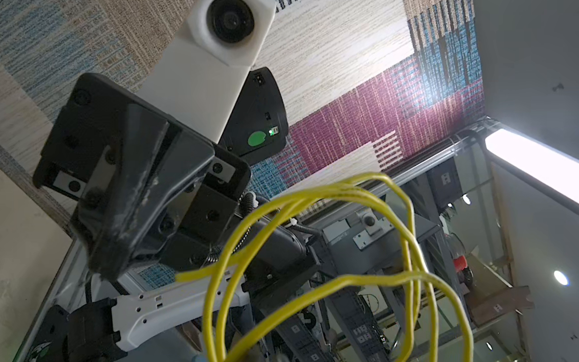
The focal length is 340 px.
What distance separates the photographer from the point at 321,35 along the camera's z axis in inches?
26.07

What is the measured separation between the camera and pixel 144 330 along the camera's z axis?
0.463 m

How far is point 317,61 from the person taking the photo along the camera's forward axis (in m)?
0.686

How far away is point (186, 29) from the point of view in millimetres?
165

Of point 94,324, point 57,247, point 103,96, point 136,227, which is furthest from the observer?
point 57,247

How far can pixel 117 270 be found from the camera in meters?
0.111

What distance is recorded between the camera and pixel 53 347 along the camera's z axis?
471 mm

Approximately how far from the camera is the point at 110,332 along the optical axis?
1.491 ft

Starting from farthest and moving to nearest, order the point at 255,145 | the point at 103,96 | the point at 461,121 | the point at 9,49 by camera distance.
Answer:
the point at 461,121
the point at 9,49
the point at 255,145
the point at 103,96

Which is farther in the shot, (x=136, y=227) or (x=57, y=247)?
(x=57, y=247)

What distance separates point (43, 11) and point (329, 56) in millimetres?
516

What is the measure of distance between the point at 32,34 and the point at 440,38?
775 mm

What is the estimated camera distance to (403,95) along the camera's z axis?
766 mm

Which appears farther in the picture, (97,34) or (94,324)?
(97,34)

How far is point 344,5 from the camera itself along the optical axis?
0.646m

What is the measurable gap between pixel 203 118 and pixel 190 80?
0.019 metres

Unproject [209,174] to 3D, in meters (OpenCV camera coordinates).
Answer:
(-0.049, -0.004, 0.201)

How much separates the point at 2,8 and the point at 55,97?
0.150 meters

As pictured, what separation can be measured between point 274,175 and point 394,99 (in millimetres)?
310

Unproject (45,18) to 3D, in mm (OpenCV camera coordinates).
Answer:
(-419, -261, 555)

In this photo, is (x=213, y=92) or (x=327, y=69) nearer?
(x=213, y=92)

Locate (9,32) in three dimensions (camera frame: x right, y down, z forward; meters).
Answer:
(-0.482, -0.240, 0.553)

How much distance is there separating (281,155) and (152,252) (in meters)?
0.612
